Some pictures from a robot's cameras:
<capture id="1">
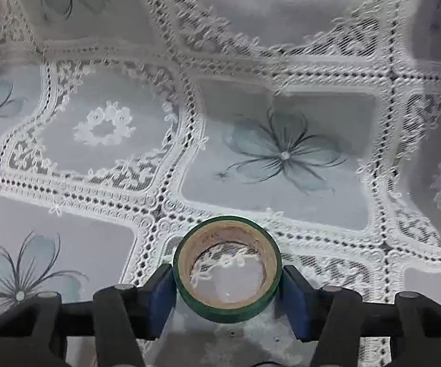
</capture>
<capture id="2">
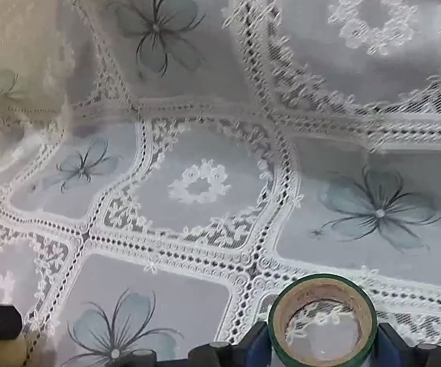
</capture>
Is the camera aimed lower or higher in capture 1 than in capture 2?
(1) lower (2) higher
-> 1
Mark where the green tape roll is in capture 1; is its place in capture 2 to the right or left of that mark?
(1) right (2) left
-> 1
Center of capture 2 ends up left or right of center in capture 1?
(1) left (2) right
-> 1
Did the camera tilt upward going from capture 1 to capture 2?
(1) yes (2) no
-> 1
